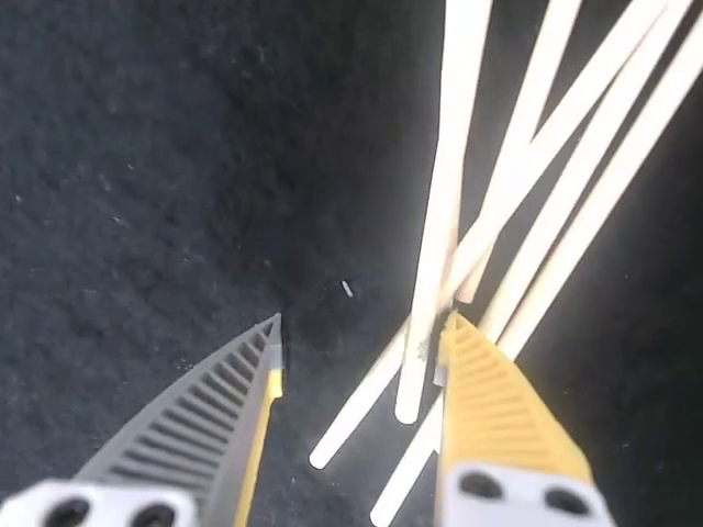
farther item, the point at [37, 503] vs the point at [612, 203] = the point at [612, 203]
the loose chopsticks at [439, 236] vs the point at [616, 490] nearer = the loose chopsticks at [439, 236]
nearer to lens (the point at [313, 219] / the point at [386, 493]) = the point at [313, 219]
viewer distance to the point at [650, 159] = 118 mm
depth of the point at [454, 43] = 114 mm
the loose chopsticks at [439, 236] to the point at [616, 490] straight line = 95 mm
